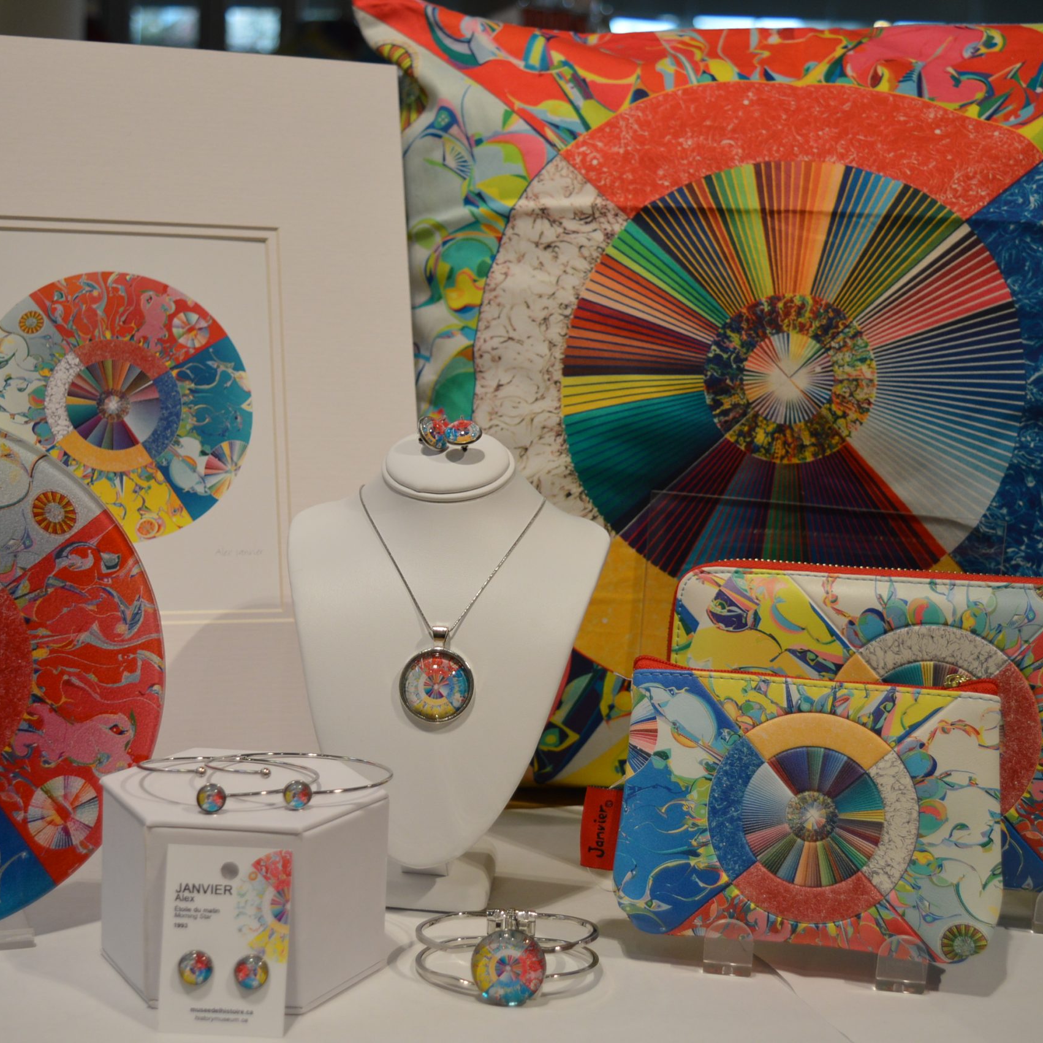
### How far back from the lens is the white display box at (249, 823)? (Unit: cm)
The white display box at (249, 823) sits about 54.2 cm away.

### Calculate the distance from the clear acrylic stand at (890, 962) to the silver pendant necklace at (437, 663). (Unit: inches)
Looks like 7.7 in.

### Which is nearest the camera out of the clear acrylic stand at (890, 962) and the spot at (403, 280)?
Looks like the clear acrylic stand at (890, 962).

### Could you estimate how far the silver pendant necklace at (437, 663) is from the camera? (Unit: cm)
About 61.4 cm from the camera.

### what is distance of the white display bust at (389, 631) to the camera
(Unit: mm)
Roughly 626 mm.

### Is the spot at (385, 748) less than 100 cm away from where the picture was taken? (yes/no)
Yes.

